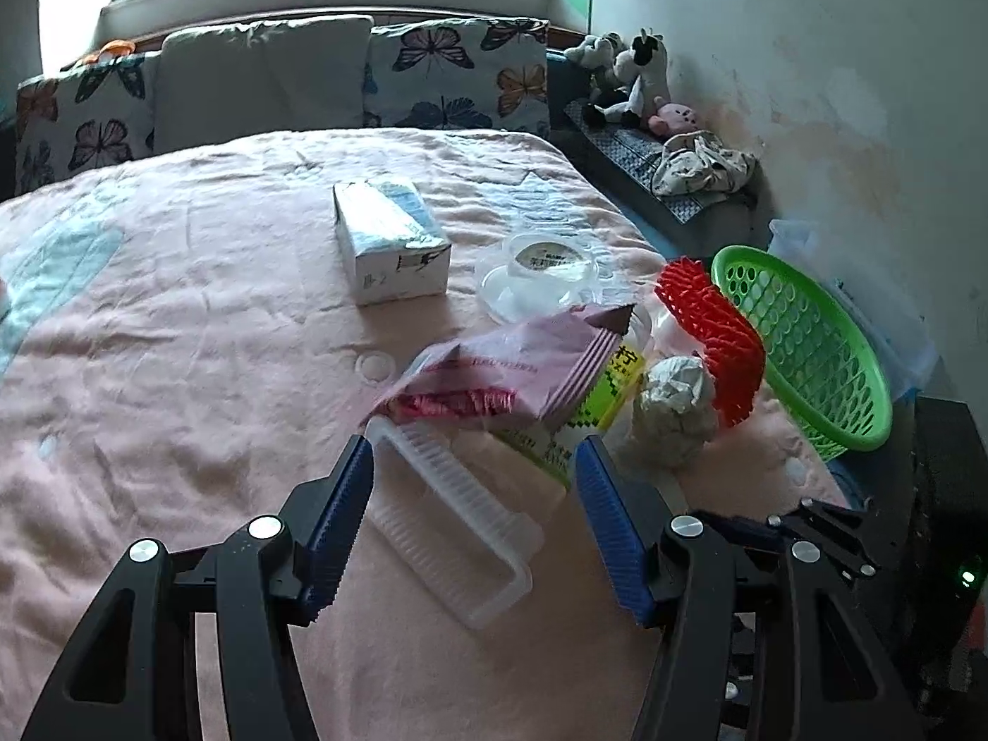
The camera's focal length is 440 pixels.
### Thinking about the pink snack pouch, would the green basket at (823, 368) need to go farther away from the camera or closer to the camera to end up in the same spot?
closer

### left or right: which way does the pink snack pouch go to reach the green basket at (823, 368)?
right

